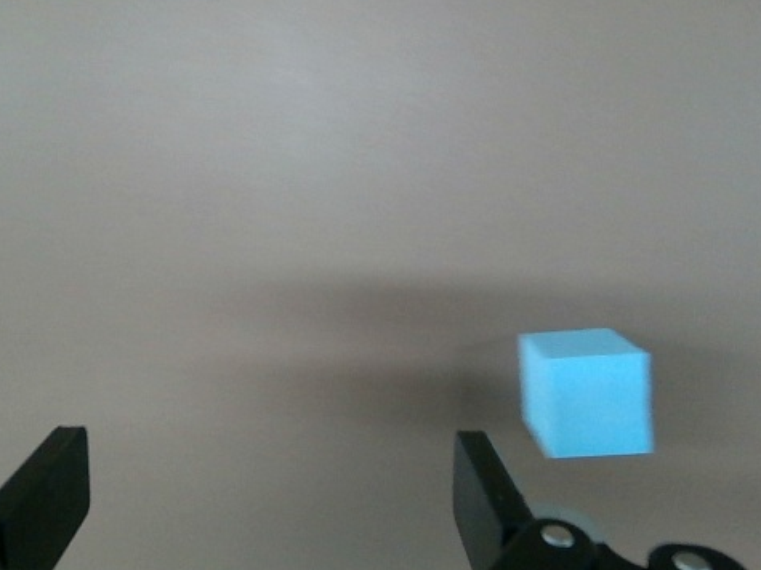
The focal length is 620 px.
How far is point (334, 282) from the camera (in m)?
0.437
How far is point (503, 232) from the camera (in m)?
0.422
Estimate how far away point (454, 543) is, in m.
0.443
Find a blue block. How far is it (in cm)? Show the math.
Location: (587, 391)
Endpoints: (523, 396), (651, 389)
Size in pixels = √((651 − 523)² + (396 − 389)²) = 128 px
True size ≈ 8.2 cm
Depth = focal length × true size / size in pixels = 620 × 8.2 / 128 = 39.7 cm
